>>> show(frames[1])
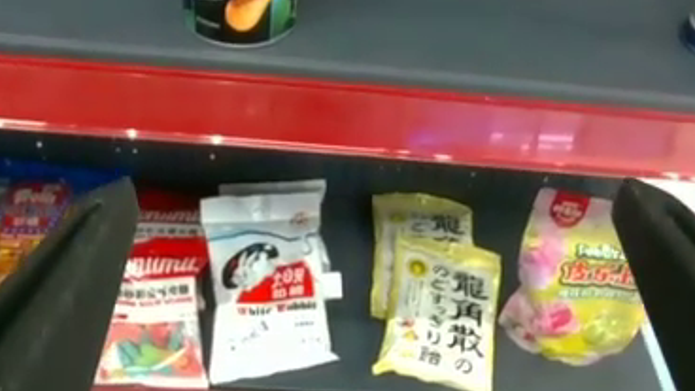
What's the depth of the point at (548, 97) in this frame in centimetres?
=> 36.1 centimeters
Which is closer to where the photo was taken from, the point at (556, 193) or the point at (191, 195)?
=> the point at (556, 193)
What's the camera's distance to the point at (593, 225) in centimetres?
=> 63.8 centimeters
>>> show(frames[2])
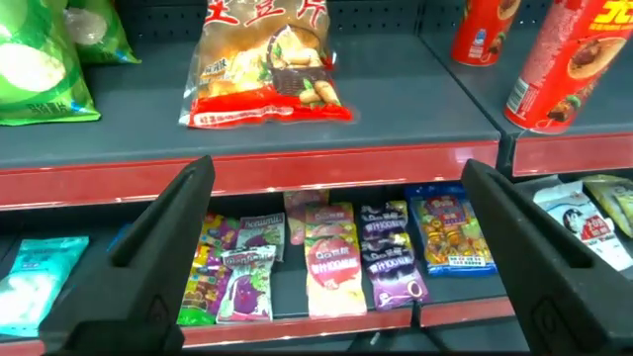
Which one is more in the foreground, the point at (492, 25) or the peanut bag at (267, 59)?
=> the peanut bag at (267, 59)
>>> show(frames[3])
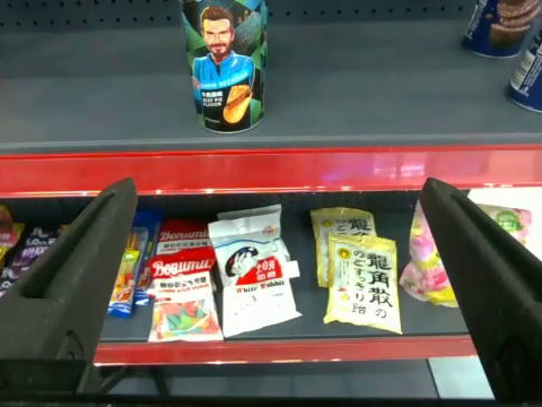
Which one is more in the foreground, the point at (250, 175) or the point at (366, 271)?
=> the point at (250, 175)
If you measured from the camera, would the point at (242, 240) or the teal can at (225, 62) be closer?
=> the teal can at (225, 62)
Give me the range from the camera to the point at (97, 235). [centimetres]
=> 9.5 centimeters
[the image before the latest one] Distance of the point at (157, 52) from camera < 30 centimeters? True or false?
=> false
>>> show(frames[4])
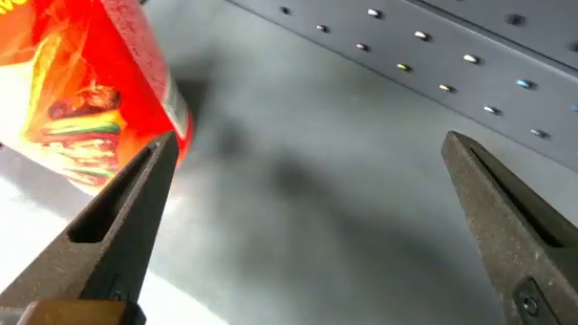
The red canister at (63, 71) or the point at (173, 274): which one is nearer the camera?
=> the red canister at (63, 71)
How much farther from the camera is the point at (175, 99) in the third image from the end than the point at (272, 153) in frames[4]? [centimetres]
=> 21.7 centimeters
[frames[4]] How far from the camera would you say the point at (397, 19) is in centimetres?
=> 16.2 centimeters
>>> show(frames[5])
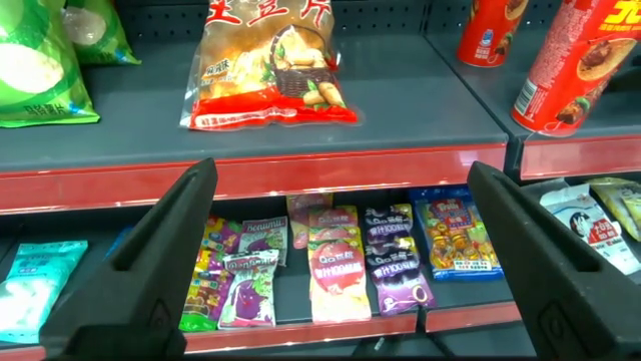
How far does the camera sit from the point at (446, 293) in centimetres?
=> 64.5 centimeters
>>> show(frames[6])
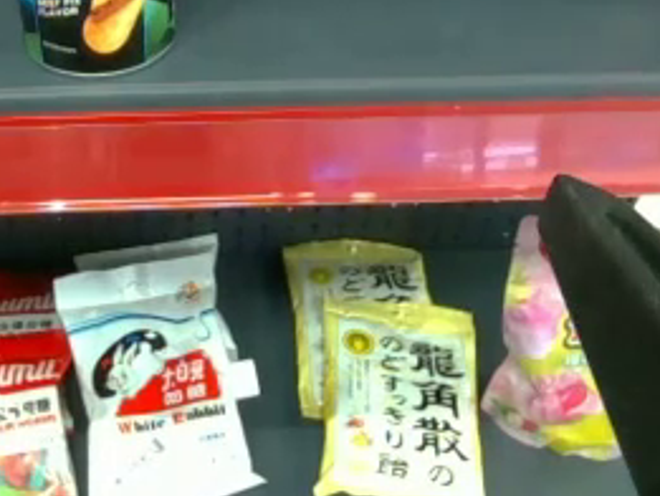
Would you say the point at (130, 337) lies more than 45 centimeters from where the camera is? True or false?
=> true
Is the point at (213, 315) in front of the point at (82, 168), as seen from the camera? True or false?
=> false
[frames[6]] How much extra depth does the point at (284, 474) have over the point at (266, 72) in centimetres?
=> 33.8 centimeters
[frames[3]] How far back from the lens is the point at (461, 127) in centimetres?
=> 35.9 centimeters
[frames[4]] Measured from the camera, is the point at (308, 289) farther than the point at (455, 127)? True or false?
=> false
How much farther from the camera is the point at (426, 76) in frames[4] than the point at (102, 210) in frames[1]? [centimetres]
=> 7.1 centimeters
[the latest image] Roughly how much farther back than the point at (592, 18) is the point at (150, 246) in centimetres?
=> 36.6 centimeters
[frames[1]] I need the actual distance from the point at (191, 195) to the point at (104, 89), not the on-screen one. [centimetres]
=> 46.7 centimeters
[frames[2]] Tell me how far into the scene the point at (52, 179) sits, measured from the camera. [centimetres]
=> 30.9 centimeters
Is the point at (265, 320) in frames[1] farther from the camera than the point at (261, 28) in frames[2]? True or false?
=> true
